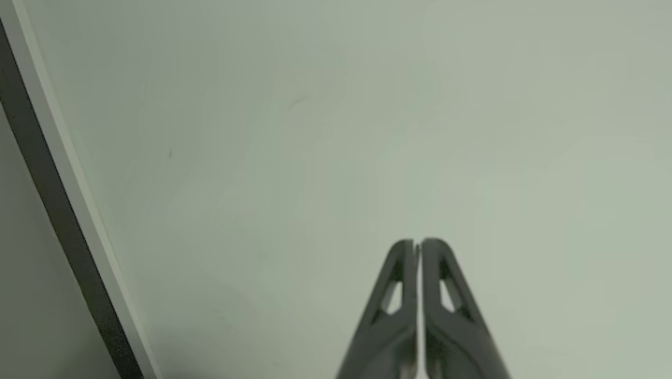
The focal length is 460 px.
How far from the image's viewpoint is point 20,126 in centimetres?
64.2

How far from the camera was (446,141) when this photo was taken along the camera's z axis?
574 millimetres

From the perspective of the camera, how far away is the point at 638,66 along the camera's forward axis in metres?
0.493

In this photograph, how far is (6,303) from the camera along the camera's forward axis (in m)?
0.628

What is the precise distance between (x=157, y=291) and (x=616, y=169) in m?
0.702

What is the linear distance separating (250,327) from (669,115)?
27.09 inches

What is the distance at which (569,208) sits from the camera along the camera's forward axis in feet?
1.930

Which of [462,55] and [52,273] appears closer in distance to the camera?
[462,55]

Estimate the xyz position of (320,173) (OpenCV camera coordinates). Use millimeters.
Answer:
(-20, -21, 620)

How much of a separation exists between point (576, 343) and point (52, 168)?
82.2 cm

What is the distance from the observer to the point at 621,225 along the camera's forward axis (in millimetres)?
586

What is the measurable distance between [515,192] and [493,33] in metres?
0.210

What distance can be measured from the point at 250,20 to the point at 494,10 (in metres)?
0.273

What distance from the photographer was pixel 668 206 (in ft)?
1.839

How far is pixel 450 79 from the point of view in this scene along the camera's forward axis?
1.762 feet

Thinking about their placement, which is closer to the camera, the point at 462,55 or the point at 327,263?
the point at 462,55

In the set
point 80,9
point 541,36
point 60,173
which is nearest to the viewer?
point 541,36

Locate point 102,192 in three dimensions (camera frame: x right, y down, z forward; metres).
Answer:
(-0.319, 0.005, 0.680)

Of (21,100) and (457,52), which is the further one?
(21,100)

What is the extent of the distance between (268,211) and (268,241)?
0.051m

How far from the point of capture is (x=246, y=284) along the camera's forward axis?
0.725 metres

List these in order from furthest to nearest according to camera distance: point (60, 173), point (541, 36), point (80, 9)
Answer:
point (60, 173), point (80, 9), point (541, 36)

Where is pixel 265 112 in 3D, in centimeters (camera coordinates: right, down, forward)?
(-8.4, -9.4, 59.0)
